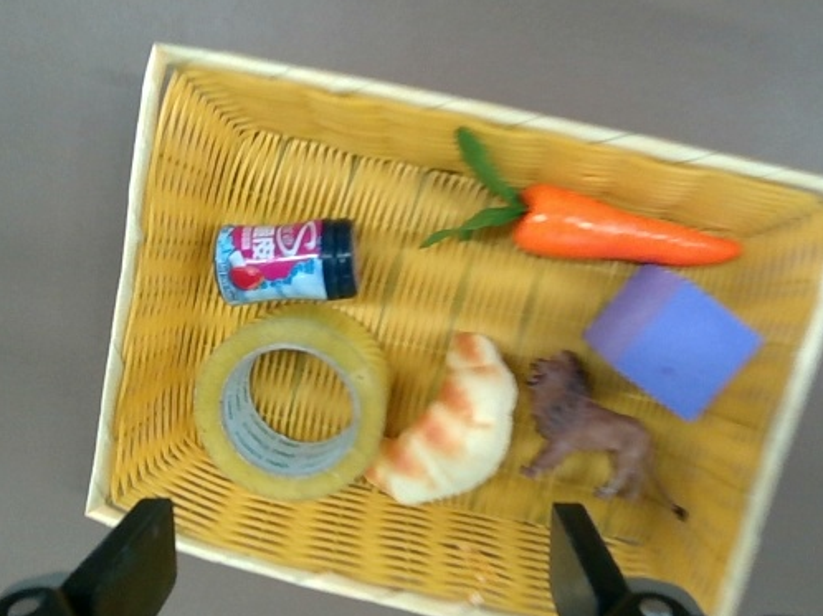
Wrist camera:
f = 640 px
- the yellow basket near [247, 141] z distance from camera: 39.3 cm
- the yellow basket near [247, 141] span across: 38.5 cm
